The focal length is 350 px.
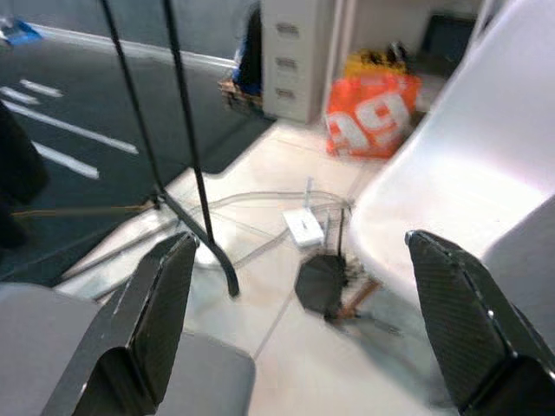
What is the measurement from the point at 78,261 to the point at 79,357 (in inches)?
47.73

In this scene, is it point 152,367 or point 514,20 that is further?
point 514,20

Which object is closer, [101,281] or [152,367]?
[152,367]

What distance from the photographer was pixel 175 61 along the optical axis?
685 millimetres

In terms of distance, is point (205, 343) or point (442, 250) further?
point (205, 343)

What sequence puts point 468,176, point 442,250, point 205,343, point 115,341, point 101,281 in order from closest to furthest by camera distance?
point 115,341
point 442,250
point 205,343
point 468,176
point 101,281

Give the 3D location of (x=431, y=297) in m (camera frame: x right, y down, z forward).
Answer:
(0.041, 0.025, 0.096)

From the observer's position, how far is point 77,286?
3.367 feet

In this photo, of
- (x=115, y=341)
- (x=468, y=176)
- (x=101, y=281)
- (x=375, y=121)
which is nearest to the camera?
(x=115, y=341)

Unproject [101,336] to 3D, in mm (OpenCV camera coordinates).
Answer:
(-34, 25, 68)

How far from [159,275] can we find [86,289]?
1102mm

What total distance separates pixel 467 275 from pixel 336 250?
3.619ft

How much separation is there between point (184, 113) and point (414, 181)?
1.698 feet

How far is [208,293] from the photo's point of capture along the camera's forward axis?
3.376ft

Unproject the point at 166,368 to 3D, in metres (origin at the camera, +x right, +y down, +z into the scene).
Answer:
(-0.027, 0.039, 0.084)

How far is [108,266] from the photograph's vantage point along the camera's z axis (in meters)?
1.093

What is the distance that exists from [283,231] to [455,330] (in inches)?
45.05

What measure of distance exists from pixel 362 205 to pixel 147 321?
70.8cm

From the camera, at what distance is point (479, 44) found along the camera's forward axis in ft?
2.381

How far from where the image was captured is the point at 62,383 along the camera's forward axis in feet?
0.202

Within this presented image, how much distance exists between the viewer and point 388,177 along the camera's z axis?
31.12 inches

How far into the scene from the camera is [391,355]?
0.906 meters

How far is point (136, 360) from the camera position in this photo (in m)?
0.068
